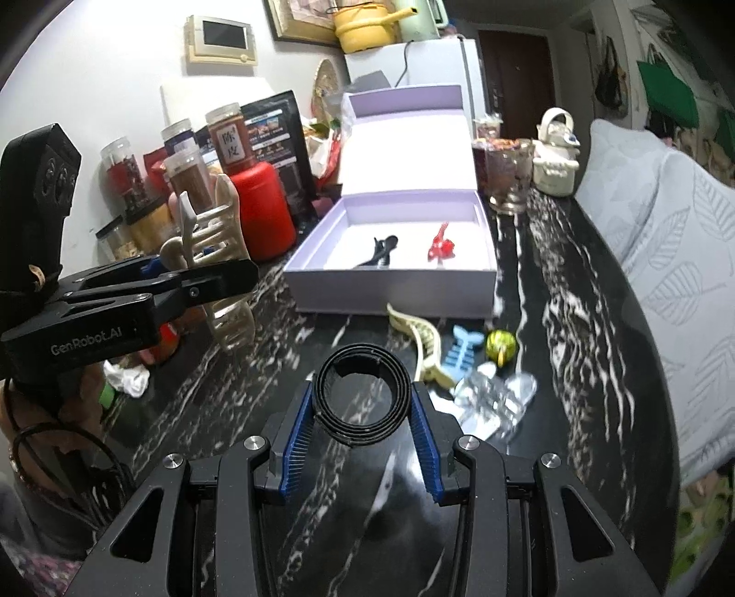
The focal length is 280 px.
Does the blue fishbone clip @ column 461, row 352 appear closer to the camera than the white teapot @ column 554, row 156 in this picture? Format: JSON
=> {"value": true}
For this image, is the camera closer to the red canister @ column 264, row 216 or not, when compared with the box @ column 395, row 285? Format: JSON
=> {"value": false}
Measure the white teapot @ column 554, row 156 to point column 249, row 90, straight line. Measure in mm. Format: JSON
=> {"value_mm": 734}
